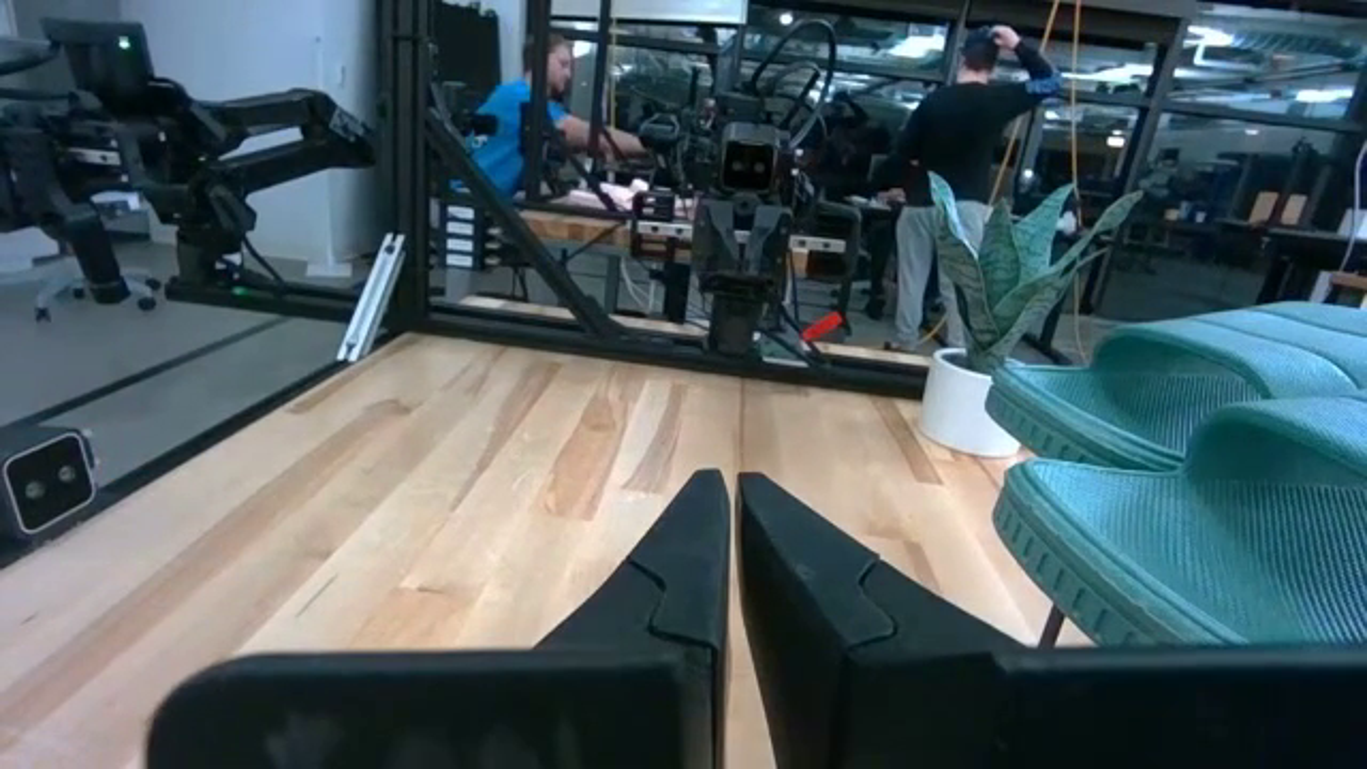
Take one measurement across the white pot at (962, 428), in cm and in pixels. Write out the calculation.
Actual size ≈ 9.7 cm
Edge pixels: (934, 355), (976, 453)
Size in the image = √((976 - 934)² + (453 - 355)²) = 107 px
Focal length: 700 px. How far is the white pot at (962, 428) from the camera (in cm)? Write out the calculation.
Depth = focal length × actual size / size in the image = 700 × 9.7 / 107 = 63.5 cm
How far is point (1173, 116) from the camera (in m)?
4.369
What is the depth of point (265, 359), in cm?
65.3
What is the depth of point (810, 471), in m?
0.561
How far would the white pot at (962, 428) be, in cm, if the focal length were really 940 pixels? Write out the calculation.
Depth = focal length × actual size / size in the image = 940 × 9.7 / 107 = 85.2 cm
